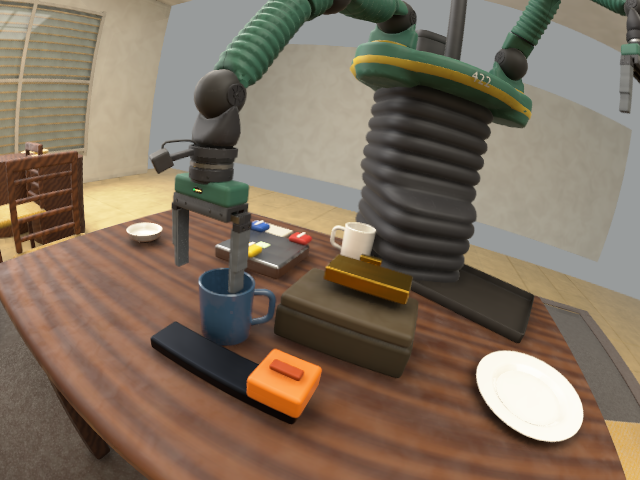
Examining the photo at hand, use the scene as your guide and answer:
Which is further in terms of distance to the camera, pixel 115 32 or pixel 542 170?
pixel 542 170

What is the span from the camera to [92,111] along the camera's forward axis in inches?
138.18

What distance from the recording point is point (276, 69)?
21.897ft

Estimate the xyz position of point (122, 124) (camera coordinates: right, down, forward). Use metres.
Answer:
(-3.337, -1.951, 4.150)

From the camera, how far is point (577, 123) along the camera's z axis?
4.559 meters

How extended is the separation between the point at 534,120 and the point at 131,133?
7841mm

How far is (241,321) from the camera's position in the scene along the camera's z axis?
0.429 metres

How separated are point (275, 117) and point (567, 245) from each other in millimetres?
7571

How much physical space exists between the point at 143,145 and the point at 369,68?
544.3 centimetres

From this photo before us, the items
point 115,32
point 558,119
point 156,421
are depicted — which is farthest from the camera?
point 558,119

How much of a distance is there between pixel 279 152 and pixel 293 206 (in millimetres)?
3407

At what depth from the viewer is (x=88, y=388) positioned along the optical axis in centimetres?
28.0

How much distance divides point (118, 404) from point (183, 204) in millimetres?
289

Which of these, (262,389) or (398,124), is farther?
(398,124)

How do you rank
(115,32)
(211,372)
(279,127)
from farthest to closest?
(279,127) → (115,32) → (211,372)

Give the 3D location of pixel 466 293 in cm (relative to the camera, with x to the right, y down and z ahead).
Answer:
(39.5, 14.4, 75.0)

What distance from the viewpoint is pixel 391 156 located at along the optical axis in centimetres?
76.6

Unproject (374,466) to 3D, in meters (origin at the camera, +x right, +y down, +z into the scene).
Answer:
(0.062, 0.258, 0.278)

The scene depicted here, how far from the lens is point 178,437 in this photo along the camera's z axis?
0.267m

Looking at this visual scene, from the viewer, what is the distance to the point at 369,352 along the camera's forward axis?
0.427 m

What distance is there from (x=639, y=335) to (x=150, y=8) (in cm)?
850.3

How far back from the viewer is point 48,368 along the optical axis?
11.09 inches

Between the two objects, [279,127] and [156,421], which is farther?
[279,127]
